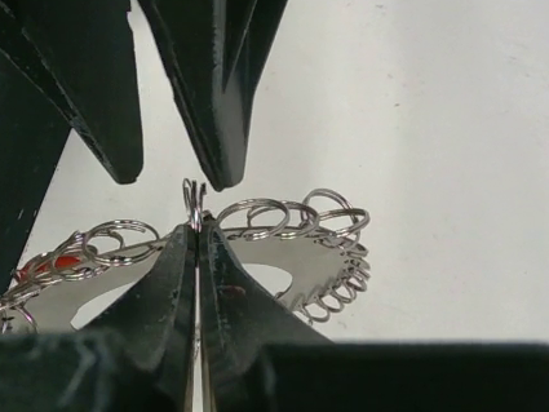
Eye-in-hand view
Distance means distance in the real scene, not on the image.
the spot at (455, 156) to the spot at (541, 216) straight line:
9.1 centimetres
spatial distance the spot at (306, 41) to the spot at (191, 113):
40.4 centimetres
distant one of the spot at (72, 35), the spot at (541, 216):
The spot at (541, 216)
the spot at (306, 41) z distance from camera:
53.6 centimetres
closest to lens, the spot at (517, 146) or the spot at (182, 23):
The spot at (182, 23)
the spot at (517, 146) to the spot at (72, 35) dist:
50.1 centimetres
